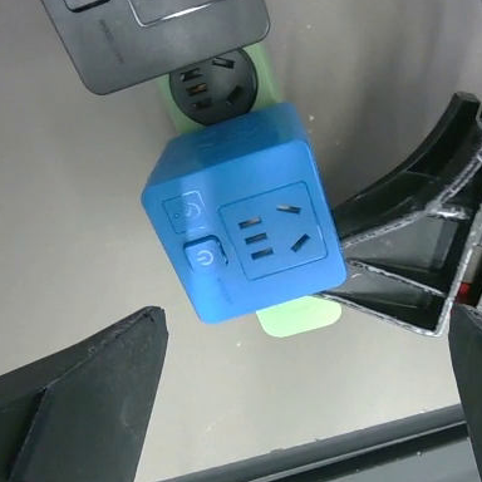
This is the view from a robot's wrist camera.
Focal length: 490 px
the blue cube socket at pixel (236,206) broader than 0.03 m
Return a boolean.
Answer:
True
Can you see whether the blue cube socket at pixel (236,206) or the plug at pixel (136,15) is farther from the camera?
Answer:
The blue cube socket
